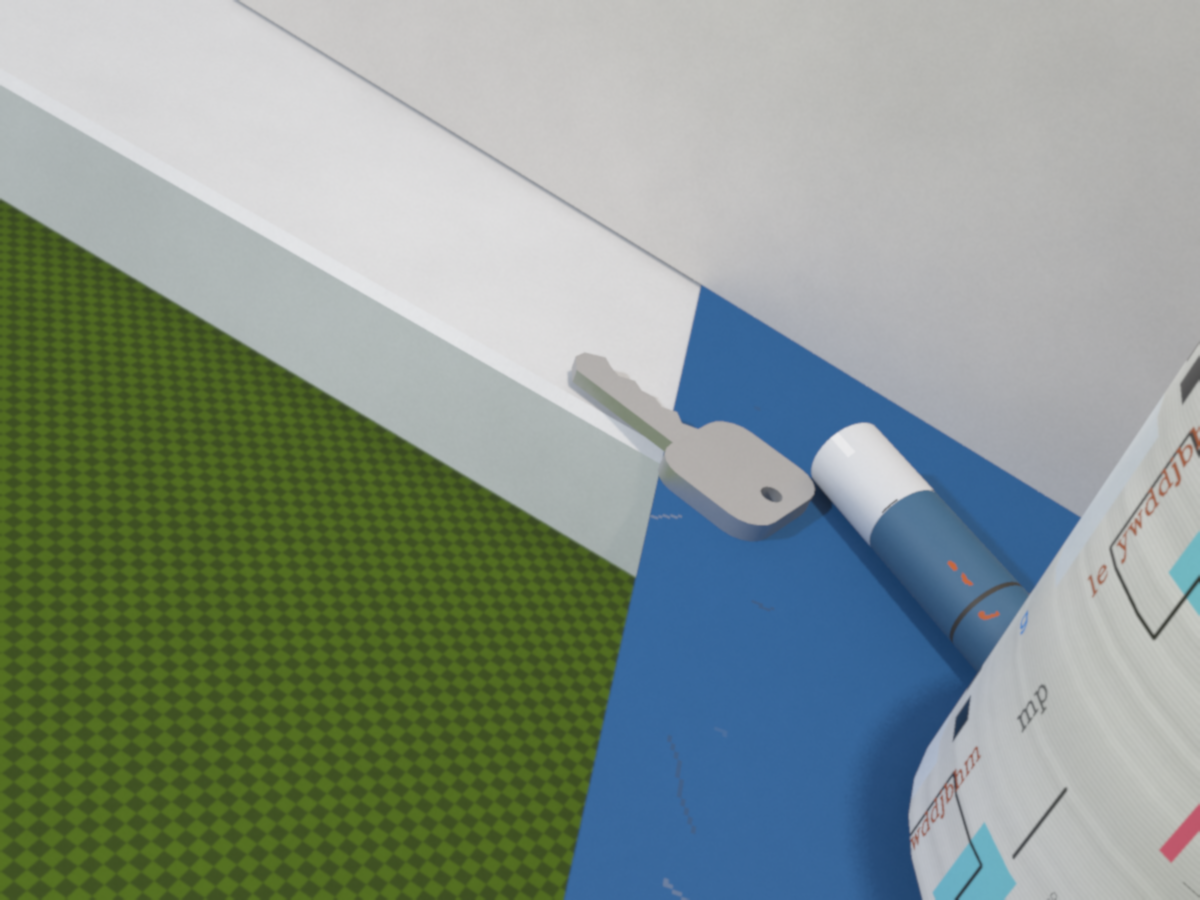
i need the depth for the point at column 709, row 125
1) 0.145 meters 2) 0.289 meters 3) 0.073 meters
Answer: 2
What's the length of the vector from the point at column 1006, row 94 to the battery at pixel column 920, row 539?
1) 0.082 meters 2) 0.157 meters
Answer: 1
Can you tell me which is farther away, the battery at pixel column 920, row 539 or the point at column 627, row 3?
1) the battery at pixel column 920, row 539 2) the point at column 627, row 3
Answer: 2
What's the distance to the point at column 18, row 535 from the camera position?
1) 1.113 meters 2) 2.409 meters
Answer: 1
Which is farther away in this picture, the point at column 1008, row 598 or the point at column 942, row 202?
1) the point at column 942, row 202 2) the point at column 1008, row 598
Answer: 1
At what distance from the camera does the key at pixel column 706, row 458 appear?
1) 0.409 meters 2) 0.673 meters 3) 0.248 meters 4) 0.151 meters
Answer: 3
